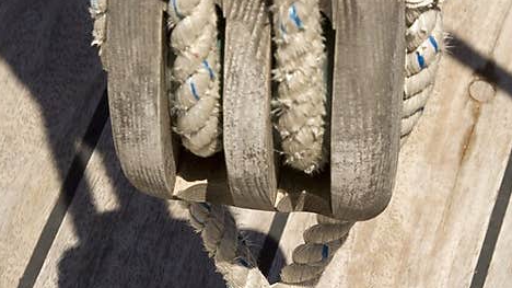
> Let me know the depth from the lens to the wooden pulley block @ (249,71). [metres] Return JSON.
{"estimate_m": 0.838}
